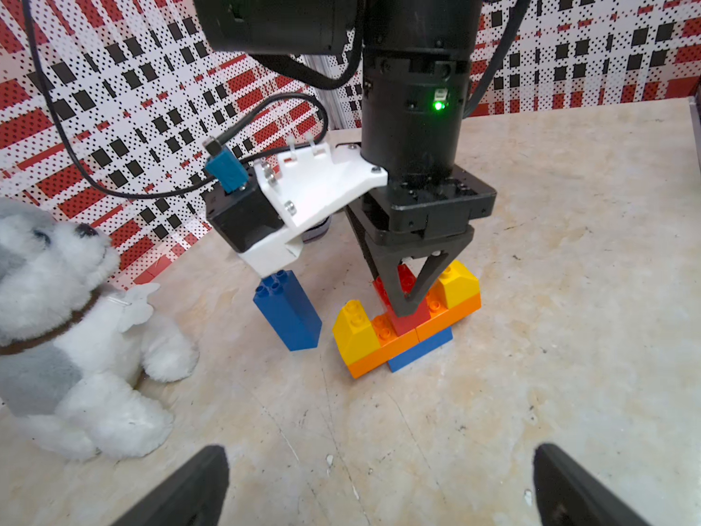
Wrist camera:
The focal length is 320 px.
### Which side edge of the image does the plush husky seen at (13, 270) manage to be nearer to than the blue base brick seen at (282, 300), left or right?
left

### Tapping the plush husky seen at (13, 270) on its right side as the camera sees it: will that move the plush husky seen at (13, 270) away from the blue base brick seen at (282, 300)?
yes

